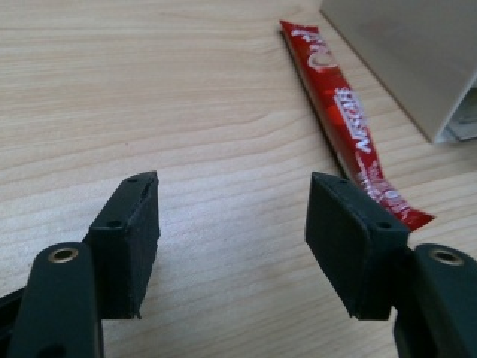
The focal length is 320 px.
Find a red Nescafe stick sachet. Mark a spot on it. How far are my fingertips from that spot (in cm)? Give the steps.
Where the fingertips would meet: pixel (230, 200), depth ≈ 11.4 cm
Red Nescafe stick sachet: pixel (333, 97), depth ≈ 15.4 cm
Ahead = object depth - fingertip depth = 15.4 - 11.4 = 4.0 cm
Right of the fingertips ≈ 5.3 cm
Down from the fingertips ≈ -4.6 cm
Distance = √(ahead² + right² + down²) = √(4.0² + 5.3² + (-4.6)²) = 8.1 cm
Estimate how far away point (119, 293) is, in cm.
7.2
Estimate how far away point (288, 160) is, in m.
0.149
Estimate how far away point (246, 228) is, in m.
0.128
